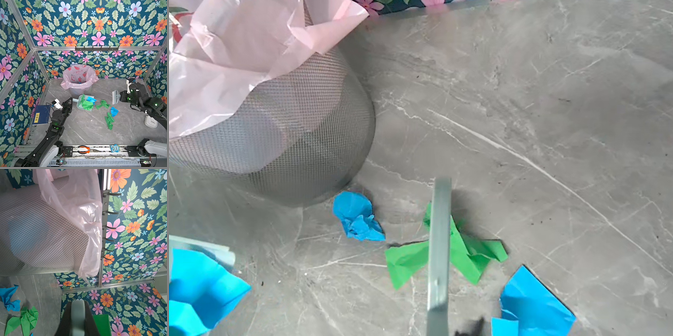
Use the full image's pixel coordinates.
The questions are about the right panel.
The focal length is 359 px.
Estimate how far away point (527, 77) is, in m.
0.492
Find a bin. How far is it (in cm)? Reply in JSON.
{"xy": [281, 140], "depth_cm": 40.2}
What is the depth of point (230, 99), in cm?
29.1
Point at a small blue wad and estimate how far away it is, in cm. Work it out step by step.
Location: (358, 217)
Edge pixels: (345, 191), (365, 240)
Apparent span = sqrt((365 - 345)^2 + (240 - 191)^2) = 53 px
True span: about 6.8 cm
Distance from the camera = focal length * true span / apparent span = 359 * 6.8 / 53 = 46.1 cm
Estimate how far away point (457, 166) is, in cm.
46.9
